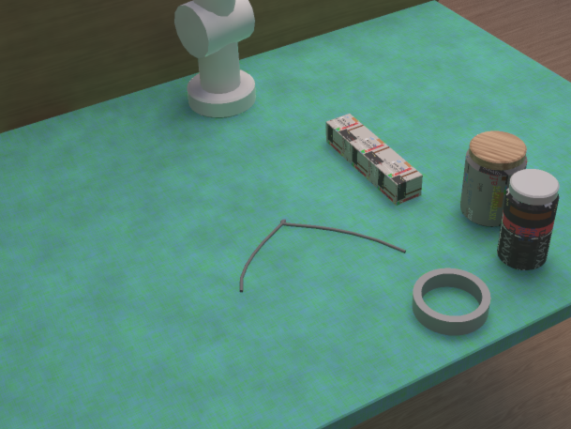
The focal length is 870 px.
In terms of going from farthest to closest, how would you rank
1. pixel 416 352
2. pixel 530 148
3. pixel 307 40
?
1. pixel 307 40
2. pixel 530 148
3. pixel 416 352

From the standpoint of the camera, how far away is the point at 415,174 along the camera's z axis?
126.7 cm

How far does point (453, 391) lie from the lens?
1.859 meters

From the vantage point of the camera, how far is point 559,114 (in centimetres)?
144.5

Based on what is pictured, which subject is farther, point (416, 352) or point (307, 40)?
point (307, 40)

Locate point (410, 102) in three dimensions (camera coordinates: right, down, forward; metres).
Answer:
(0.214, -0.191, 1.490)

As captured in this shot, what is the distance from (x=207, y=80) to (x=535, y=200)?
2.025 feet

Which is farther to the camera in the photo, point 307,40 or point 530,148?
point 307,40

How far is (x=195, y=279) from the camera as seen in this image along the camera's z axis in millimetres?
1170

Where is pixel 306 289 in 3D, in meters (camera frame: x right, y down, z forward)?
(0.027, 0.099, 1.146)

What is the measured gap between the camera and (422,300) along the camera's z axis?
1089 millimetres

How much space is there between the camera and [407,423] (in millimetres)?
1800

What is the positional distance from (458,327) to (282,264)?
0.257 m

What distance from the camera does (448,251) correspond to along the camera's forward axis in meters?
1.194

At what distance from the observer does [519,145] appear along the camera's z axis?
1.182m

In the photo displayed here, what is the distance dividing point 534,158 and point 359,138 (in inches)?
10.84

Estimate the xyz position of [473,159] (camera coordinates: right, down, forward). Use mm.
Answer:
(256, -75, 1179)

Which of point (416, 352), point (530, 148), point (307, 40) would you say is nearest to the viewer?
point (416, 352)

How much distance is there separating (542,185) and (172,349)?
0.506 meters

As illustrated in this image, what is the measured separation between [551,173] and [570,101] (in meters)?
0.213

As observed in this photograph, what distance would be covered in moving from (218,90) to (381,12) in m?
0.453

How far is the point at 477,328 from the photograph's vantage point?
1078mm

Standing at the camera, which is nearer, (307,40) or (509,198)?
(509,198)
